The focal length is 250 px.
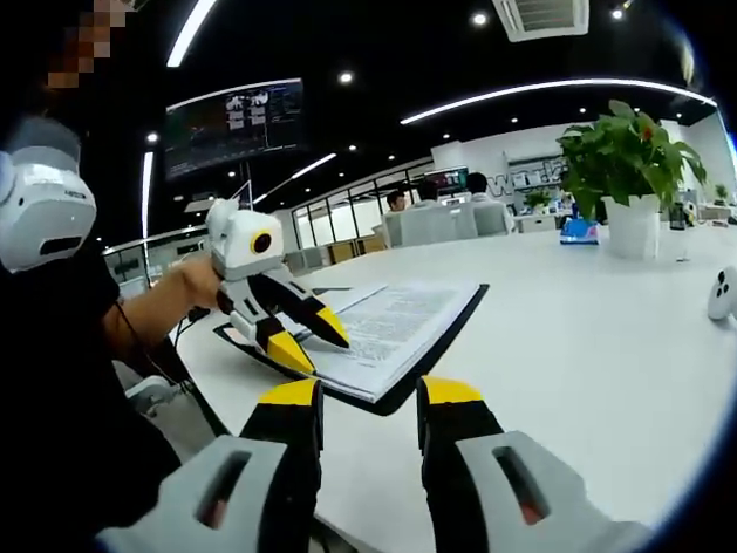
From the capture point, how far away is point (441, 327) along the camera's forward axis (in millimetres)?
273

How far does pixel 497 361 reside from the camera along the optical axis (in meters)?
0.184

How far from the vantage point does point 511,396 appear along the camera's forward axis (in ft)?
0.450

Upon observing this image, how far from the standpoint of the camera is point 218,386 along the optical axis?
9.04 inches

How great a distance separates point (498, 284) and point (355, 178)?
564.5 centimetres

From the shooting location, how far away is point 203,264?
24.5 cm

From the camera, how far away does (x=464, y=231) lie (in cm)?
133.3

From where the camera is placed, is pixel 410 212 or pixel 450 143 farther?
pixel 450 143

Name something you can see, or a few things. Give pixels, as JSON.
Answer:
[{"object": "plant", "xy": [626, 171]}]

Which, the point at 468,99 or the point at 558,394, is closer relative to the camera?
the point at 558,394

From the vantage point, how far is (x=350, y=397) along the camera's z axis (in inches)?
7.40

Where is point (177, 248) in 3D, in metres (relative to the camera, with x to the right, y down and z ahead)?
(-4.800, -0.679, 4.804)

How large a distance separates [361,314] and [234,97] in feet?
3.256

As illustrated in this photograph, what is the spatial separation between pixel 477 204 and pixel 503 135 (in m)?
3.495

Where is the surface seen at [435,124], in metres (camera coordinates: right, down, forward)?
(1.323, -3.006, 4.089)

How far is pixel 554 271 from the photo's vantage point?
367 millimetres

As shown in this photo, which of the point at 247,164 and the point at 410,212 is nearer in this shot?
the point at 247,164

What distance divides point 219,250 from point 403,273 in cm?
50.3
